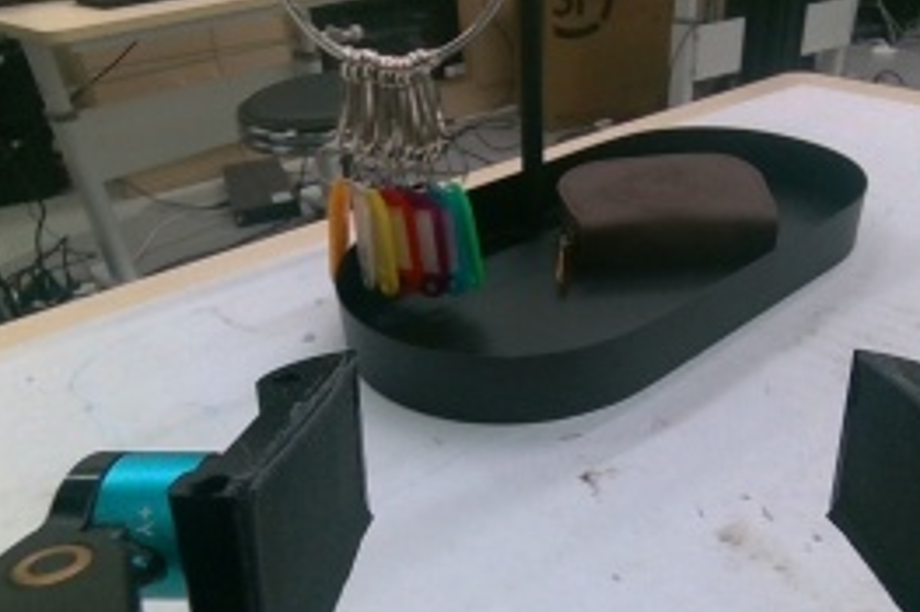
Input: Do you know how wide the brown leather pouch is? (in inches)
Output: 4
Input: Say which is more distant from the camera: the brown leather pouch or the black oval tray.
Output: brown leather pouch
